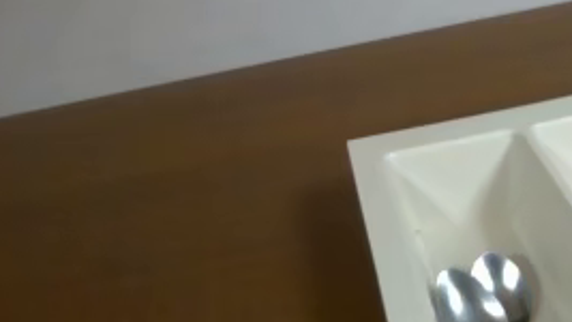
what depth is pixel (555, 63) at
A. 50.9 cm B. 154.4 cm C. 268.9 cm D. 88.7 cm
A. 50.9 cm
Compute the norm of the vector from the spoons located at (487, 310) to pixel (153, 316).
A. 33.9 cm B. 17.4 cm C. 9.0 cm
B. 17.4 cm
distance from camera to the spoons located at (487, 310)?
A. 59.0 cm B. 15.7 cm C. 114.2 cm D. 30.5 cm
D. 30.5 cm
